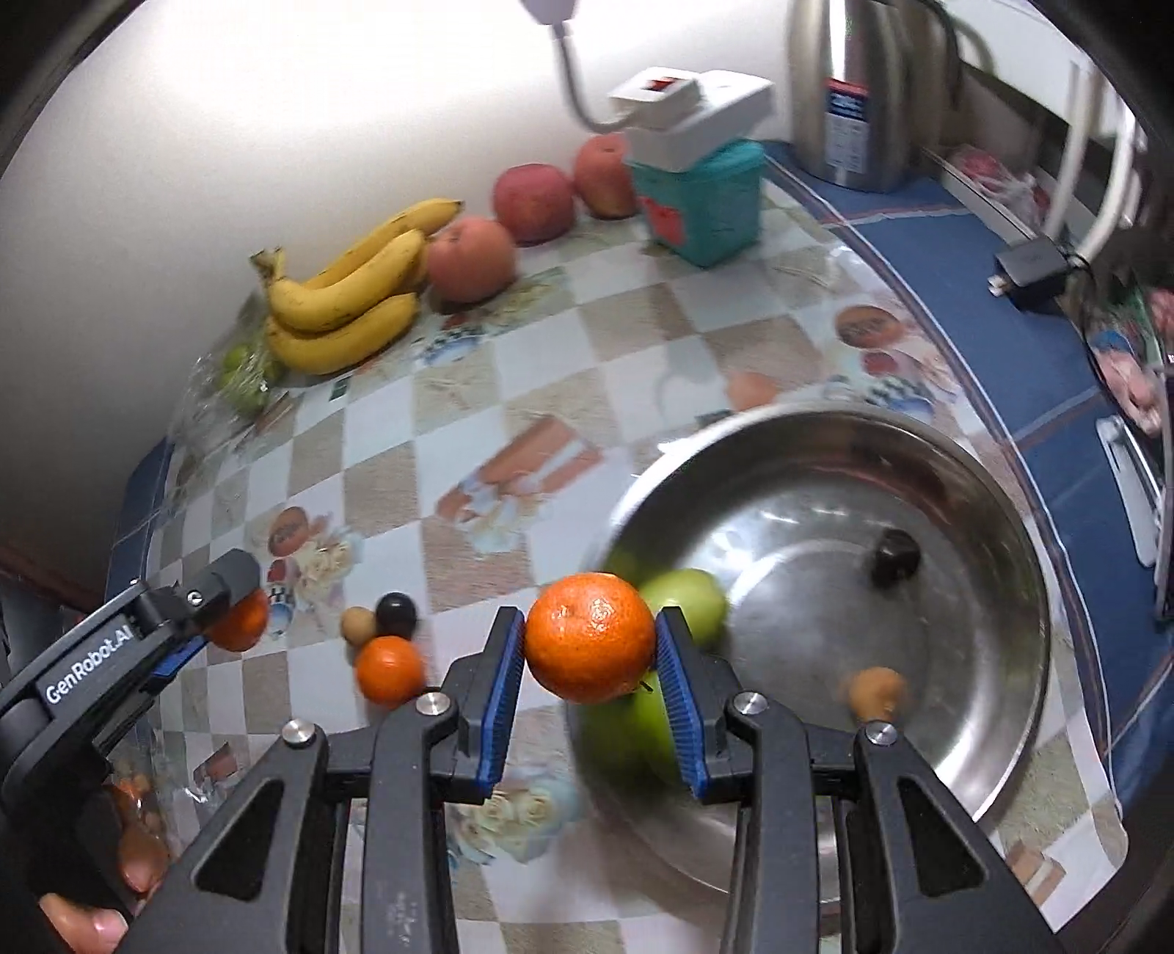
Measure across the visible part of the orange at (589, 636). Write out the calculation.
Actual span ~ 3.4 cm
Edge pixels: (589, 572), (589, 703)
Span in pixels = 703 - 572 = 131 px
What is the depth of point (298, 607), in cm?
26.9
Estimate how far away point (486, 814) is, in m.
0.188
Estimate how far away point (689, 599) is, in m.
0.177
